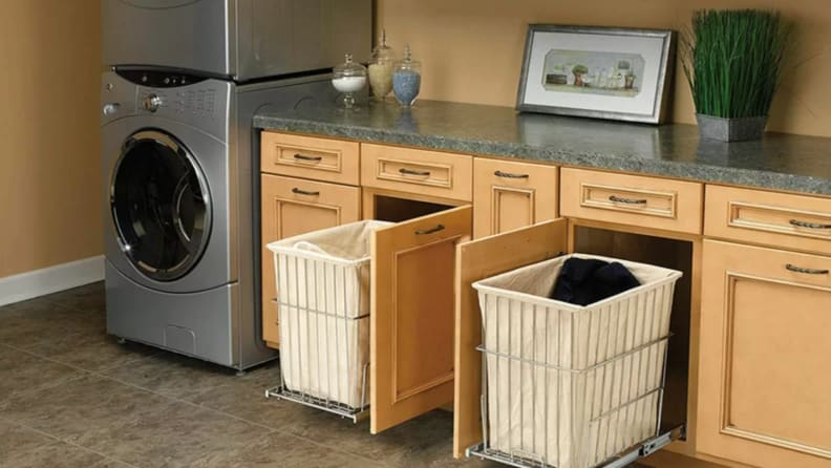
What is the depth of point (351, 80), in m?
4.062
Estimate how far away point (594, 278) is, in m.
3.219
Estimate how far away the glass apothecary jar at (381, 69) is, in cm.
419.1
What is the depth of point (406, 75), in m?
4.086
